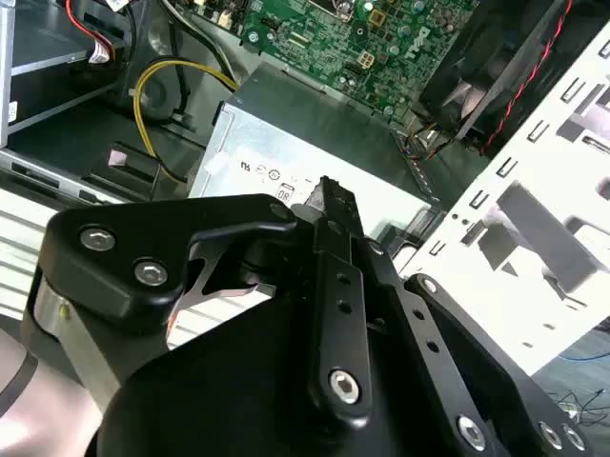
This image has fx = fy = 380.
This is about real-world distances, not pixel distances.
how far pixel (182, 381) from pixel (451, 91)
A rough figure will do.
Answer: About 0.25 meters.
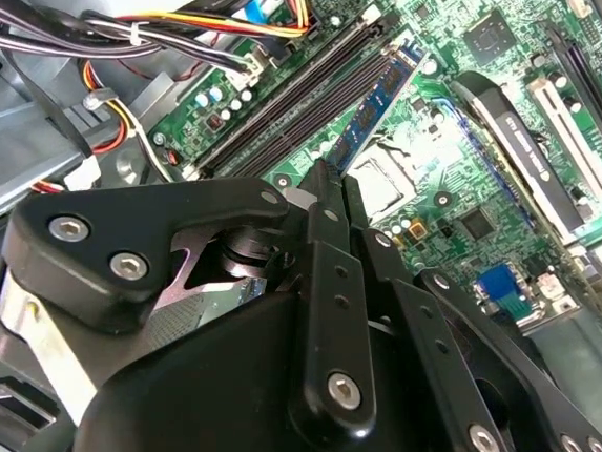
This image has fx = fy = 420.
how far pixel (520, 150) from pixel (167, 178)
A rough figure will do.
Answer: About 0.21 meters.
